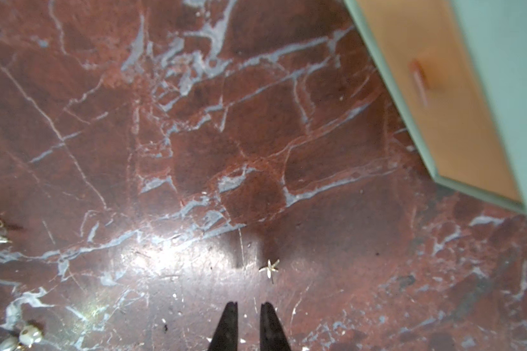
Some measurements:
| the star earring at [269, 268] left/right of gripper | right |
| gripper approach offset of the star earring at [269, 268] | 0.02 m |
